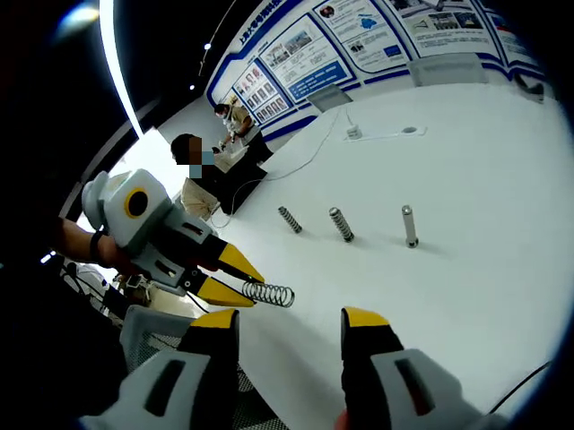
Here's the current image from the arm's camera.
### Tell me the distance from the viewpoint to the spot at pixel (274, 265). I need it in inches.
12.6 in.

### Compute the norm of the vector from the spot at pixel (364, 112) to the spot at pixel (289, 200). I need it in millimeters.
555 mm.

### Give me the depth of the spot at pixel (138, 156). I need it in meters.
2.981 m.

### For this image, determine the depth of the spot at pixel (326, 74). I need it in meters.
1.820 m.

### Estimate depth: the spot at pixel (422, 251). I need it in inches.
7.1 in.

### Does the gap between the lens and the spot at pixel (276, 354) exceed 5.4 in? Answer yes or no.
Yes.

